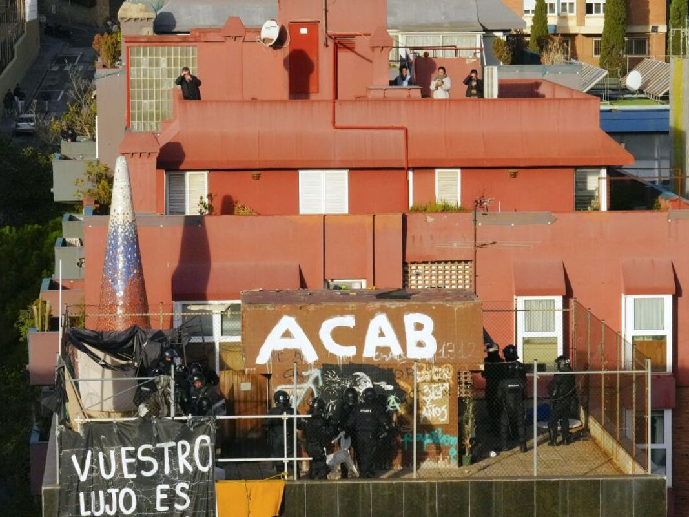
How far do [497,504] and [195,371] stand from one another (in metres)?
5.85

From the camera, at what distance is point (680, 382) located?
1711 inches

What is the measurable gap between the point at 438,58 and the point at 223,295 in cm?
1292

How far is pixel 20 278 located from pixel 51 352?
17.9 meters

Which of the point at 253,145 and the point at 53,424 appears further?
the point at 253,145

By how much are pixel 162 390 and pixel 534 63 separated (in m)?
45.5

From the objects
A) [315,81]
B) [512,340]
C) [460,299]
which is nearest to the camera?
[460,299]

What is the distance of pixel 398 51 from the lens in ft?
190

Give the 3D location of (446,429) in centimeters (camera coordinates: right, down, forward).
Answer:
(185, 310, 3499)

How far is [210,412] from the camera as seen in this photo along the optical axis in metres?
34.1

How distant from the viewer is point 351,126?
4622cm

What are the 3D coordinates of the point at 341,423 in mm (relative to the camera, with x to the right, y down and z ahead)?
(-45, 2905, 33969)

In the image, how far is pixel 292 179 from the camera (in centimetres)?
4604

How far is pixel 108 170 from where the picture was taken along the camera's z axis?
2121 inches

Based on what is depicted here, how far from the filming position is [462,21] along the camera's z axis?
66.9 m

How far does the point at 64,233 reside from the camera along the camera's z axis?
52.7 m

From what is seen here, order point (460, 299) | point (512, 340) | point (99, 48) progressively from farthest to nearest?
point (99, 48), point (512, 340), point (460, 299)

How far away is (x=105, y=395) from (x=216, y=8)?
102 feet

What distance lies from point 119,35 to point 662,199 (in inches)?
1137

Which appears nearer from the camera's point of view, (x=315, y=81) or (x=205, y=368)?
(x=205, y=368)

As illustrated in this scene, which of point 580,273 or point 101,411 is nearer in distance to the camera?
point 101,411

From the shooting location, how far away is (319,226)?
43315mm

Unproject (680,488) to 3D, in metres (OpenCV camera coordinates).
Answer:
(7.58, 5.18, 43.53)
